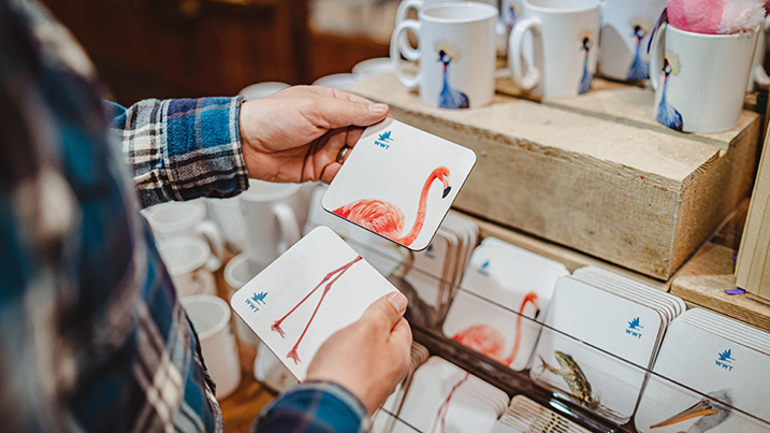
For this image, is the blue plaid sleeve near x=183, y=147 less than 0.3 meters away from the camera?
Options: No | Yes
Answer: No
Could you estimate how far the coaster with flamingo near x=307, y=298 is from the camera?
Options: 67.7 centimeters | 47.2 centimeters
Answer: 67.7 centimeters
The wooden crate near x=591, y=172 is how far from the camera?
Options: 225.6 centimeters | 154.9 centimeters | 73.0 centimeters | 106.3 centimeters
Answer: 73.0 centimeters
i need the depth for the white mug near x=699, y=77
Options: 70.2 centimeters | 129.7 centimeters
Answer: 70.2 centimeters
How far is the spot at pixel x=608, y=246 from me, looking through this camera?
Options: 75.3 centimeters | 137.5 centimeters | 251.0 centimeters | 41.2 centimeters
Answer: 75.3 centimeters
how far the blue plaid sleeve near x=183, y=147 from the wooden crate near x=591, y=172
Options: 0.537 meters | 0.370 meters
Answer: 0.370 meters
